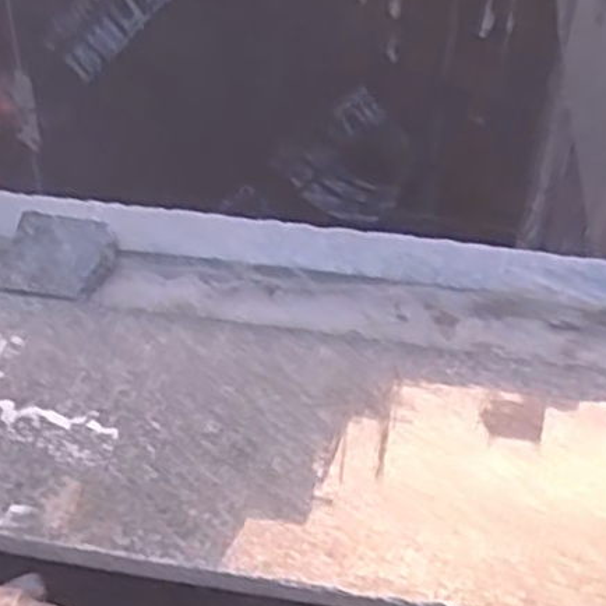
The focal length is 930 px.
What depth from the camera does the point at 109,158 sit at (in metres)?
1.92

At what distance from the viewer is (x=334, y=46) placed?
1635mm

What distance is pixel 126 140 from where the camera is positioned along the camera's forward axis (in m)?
1.88

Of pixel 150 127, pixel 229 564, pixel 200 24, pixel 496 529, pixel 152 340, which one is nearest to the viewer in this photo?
pixel 229 564

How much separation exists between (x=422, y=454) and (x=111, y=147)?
1632mm

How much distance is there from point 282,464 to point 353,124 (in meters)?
1.47

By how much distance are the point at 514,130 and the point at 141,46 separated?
2.301 ft

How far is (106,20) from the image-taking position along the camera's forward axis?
1713mm

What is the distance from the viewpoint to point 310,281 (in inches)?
20.19

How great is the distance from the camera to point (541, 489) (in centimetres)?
35.2

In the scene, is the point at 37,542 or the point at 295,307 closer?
the point at 37,542

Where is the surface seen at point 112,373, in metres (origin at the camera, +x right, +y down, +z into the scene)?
(-0.086, 0.032, 0.416)

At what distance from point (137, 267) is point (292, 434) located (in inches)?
7.47

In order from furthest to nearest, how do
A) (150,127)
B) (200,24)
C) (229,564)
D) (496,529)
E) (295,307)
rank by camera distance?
(150,127)
(200,24)
(295,307)
(496,529)
(229,564)

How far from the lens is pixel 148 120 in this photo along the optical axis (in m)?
1.84

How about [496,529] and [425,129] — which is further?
[425,129]

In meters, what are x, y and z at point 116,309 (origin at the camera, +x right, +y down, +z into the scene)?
(-0.099, 0.003, 0.490)

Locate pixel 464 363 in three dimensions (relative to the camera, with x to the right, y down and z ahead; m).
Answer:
(0.080, 0.030, 0.465)

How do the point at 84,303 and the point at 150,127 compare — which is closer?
the point at 84,303

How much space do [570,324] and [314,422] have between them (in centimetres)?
17.9

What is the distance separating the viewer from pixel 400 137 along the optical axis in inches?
69.71

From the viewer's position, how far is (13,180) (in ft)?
6.30

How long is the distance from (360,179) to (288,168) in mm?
147
